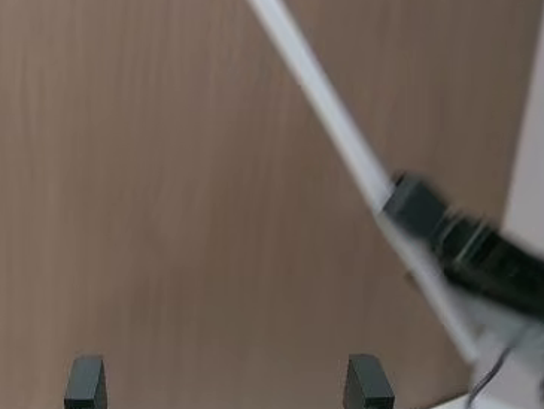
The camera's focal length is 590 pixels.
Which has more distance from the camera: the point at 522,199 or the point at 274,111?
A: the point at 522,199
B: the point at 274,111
A
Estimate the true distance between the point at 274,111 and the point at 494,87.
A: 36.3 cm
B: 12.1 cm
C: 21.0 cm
A
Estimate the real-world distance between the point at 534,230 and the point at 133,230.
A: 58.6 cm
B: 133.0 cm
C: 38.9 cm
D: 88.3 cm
A
